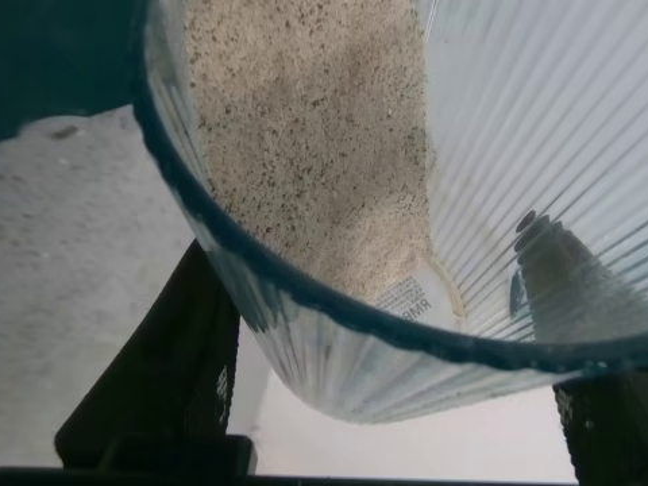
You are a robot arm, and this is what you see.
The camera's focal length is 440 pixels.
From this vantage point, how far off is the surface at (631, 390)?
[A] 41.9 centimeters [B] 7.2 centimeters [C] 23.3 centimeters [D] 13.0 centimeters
[B] 7.2 centimeters
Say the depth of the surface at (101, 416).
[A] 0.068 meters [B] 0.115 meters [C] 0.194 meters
[A] 0.068 meters
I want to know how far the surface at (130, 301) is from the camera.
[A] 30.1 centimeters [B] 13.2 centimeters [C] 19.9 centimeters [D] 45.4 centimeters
[A] 30.1 centimeters
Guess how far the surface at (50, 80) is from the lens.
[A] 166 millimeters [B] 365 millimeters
[A] 166 millimeters
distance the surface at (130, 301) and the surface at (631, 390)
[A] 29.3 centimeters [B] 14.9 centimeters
[A] 29.3 centimeters
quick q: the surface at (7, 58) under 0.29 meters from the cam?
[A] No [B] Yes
[B] Yes
